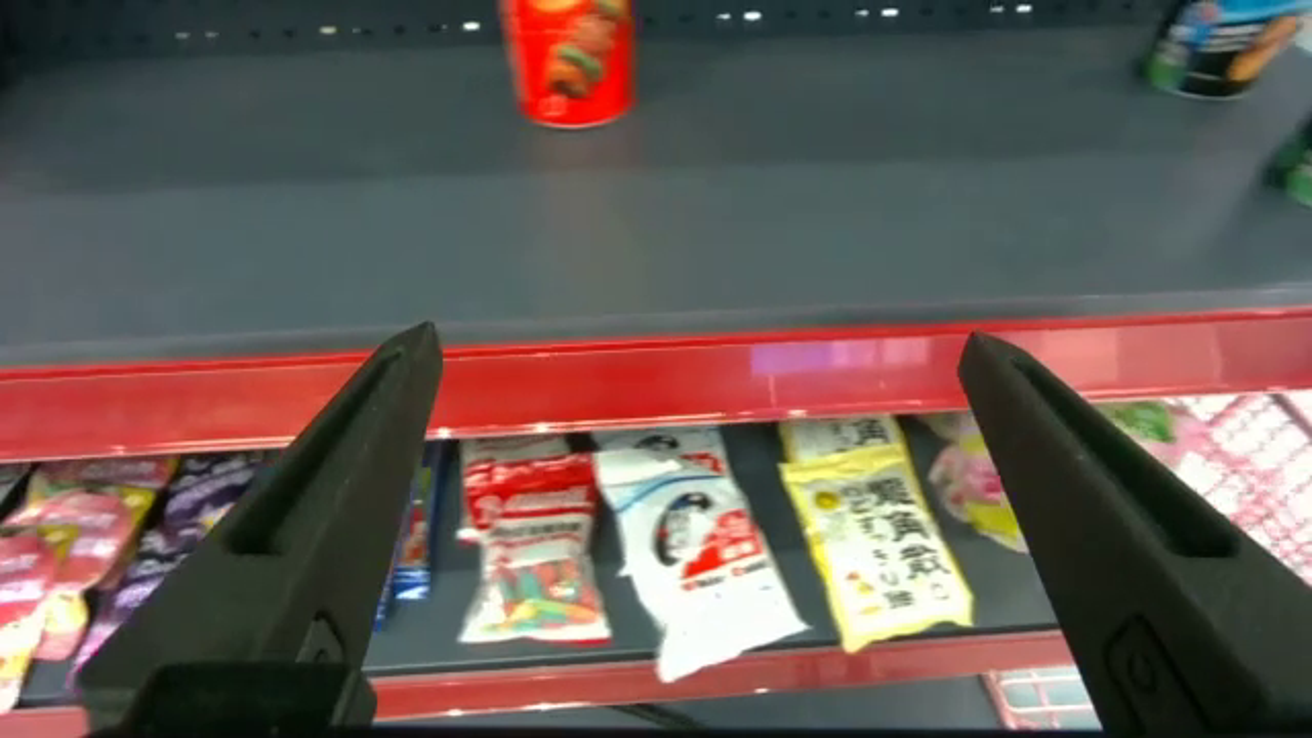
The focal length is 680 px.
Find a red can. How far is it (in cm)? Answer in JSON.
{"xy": [566, 33], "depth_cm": 34.2}
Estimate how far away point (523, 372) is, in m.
0.269
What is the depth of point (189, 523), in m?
0.632
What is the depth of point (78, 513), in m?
0.621
